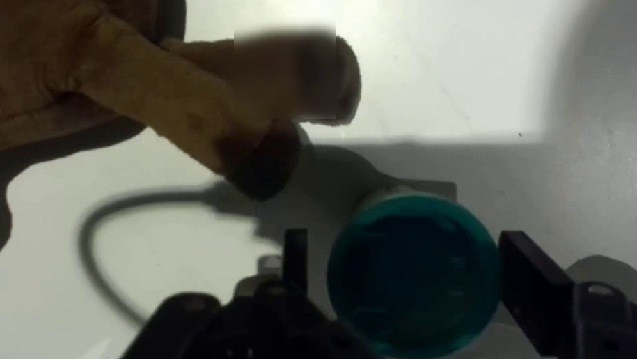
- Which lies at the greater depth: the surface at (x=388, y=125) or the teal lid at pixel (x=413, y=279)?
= surface at (x=388, y=125)
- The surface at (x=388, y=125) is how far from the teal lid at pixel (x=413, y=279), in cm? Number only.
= 6.7
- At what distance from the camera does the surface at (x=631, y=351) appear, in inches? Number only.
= 3.7
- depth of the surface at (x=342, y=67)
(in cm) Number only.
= 17.9
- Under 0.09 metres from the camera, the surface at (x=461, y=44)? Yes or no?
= No
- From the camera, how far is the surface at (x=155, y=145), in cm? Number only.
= 20.3
